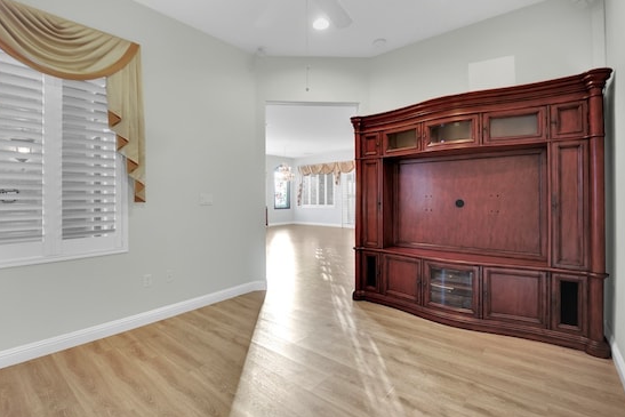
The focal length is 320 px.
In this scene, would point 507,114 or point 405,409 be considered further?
point 507,114

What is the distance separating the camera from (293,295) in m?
3.94

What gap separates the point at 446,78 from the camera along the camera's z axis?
3.59 metres

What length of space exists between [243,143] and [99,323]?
2.42 meters

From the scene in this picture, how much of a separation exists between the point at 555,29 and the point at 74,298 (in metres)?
4.84

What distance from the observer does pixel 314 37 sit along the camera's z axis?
3545mm

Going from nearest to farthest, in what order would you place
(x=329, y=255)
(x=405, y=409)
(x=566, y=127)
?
(x=405, y=409), (x=566, y=127), (x=329, y=255)

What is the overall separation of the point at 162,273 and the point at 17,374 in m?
1.26

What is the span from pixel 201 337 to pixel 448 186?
2.85 metres

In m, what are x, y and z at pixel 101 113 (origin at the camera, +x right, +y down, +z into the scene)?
(-1.85, -0.83, 2.66)

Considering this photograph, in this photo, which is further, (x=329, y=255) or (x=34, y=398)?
(x=329, y=255)

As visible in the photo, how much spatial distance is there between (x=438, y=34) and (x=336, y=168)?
8198 millimetres

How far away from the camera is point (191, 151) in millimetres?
3369

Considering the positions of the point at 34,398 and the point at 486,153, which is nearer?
the point at 34,398

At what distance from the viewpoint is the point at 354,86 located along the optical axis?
4.12 meters

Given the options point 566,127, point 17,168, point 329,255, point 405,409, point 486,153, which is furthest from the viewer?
point 329,255

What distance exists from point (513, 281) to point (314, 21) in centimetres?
309

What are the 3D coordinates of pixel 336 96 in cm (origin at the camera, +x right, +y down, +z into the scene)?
(30, -145, 409)

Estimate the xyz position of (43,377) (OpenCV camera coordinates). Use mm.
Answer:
(-1825, 1144, 2104)

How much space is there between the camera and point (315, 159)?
41.4 ft

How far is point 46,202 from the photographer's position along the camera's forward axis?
2.37 metres

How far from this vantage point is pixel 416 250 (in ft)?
11.6

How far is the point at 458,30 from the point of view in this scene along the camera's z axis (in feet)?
11.4
